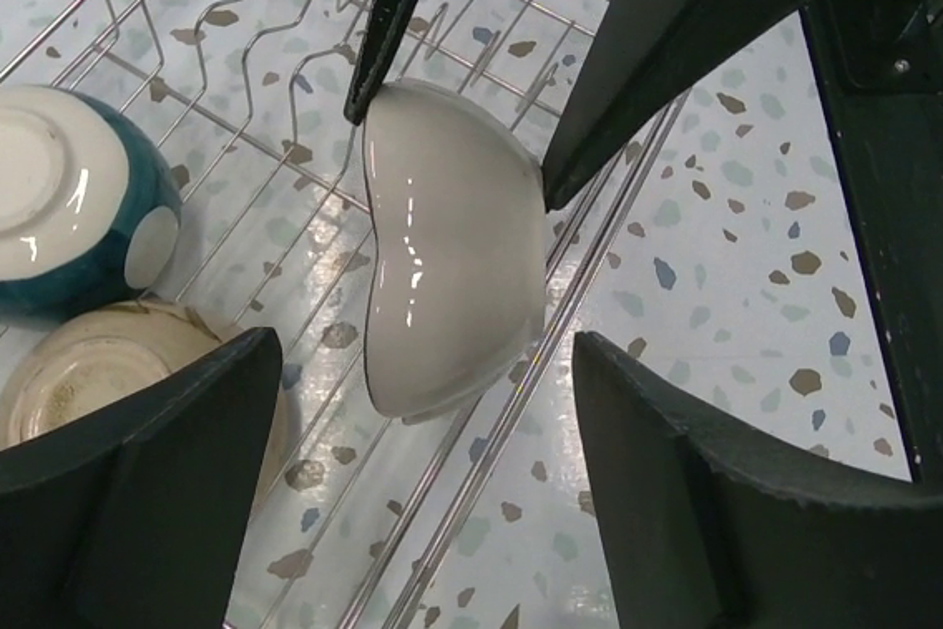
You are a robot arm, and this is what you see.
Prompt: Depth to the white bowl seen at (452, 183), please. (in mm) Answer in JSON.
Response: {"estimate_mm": 144}

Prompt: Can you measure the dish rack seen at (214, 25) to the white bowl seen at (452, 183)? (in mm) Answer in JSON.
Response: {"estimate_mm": 319}

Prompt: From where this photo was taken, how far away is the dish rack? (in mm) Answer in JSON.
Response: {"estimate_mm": 399}

